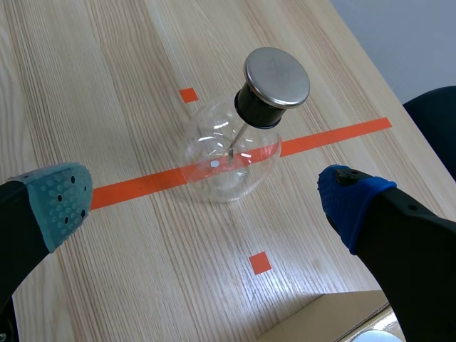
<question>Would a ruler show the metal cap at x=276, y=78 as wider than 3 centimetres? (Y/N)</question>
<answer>Y.</answer>
